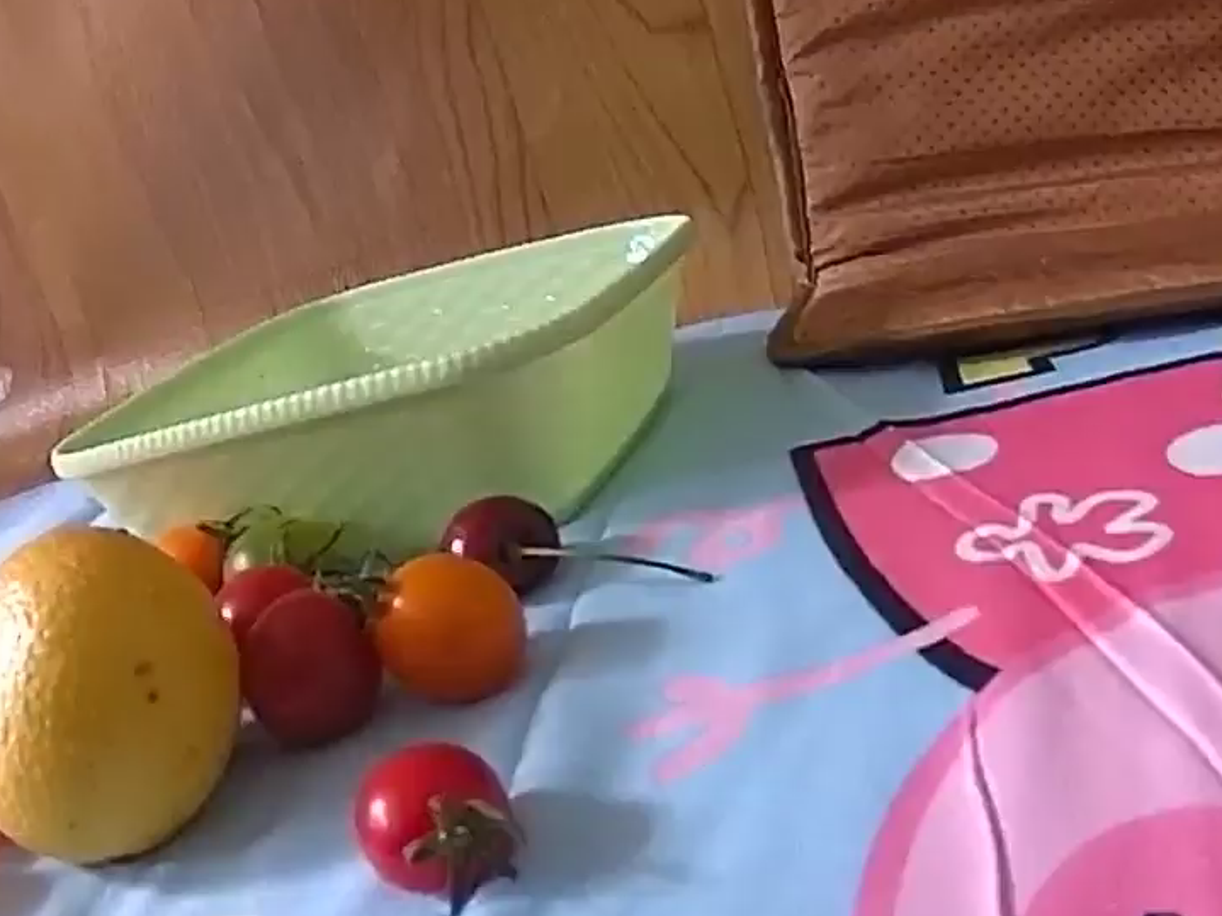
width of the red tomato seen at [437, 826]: 0.024 metres
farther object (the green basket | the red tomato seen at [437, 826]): the green basket
